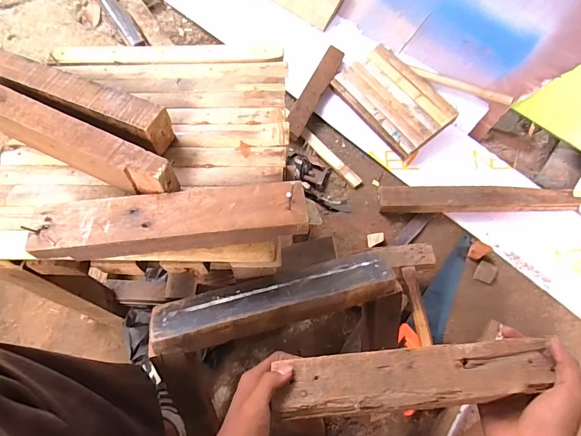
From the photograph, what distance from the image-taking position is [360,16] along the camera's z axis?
117.5 cm

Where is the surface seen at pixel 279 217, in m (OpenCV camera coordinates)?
(-0.012, -0.001, 0.410)

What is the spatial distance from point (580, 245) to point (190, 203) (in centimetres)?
95.2

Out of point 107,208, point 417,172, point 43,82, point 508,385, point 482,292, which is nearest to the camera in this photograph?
point 508,385

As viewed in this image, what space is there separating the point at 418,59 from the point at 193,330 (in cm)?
105.8

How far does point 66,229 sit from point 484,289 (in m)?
0.852

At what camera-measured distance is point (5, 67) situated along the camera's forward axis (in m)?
0.501

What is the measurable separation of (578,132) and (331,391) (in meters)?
1.014

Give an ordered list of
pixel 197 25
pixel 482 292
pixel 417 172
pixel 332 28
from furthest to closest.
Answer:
1. pixel 197 25
2. pixel 332 28
3. pixel 417 172
4. pixel 482 292

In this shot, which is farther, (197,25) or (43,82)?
(197,25)

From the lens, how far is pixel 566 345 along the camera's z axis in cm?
81.9

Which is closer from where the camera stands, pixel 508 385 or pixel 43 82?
pixel 508 385

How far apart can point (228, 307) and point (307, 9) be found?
3.716 feet

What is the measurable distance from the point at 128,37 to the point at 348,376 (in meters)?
1.313

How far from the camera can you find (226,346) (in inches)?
29.66

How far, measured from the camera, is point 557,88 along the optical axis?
964 millimetres

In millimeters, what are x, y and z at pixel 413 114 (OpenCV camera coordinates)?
(340, -286, 1006)

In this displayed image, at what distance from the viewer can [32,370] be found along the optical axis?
371mm

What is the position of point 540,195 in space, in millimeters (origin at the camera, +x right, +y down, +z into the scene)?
(634, -57, 926)

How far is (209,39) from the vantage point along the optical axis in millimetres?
1302

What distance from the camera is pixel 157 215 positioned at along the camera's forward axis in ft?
1.353

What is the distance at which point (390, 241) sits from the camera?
2.949ft

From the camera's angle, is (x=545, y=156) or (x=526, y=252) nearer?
(x=526, y=252)
